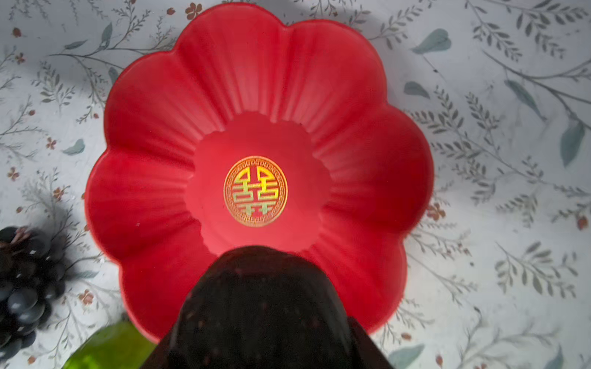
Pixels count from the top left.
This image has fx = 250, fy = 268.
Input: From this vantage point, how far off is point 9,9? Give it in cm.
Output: Relative to the camera, point 9,9 sits at a depth of 23 centimeters.
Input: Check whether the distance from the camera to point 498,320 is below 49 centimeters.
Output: Yes
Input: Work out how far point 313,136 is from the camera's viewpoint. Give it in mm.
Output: Point 313,136 lies at roughly 223 millimeters from the camera.
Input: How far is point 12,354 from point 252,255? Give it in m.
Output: Taking depth into account, point 12,354 and point 252,255 are 0.30 meters apart.
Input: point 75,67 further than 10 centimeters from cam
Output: Yes
